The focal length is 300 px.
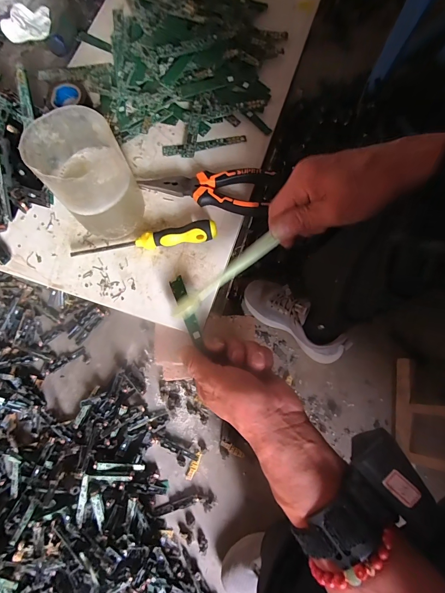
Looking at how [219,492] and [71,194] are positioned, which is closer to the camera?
[71,194]

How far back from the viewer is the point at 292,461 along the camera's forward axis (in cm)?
21.6

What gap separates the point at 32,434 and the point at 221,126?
0.73 metres

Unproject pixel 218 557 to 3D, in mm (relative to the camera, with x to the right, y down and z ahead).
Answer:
(-8, 534, 597)

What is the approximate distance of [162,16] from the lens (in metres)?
0.41

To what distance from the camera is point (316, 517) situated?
0.20 metres

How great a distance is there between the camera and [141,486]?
0.62 m

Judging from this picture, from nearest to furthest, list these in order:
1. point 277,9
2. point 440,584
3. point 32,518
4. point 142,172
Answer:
point 440,584 → point 142,172 → point 277,9 → point 32,518

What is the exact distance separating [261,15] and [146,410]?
723 millimetres

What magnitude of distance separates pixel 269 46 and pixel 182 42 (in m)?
0.11

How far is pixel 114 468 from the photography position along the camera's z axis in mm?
609

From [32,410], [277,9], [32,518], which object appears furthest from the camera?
[32,410]

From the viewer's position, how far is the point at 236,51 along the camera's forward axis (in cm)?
38.3

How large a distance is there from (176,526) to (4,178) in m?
0.69

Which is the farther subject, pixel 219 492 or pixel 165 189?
pixel 219 492

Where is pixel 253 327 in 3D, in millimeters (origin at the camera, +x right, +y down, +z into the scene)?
(65, 69, 656)

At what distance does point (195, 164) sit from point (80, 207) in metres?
0.15

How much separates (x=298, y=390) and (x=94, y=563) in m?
0.53

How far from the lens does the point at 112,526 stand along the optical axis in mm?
566

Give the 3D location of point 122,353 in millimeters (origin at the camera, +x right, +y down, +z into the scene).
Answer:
(-249, 144, 745)

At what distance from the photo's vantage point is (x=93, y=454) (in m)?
0.62

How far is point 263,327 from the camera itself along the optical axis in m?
0.74

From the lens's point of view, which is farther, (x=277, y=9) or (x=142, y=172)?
(x=277, y=9)
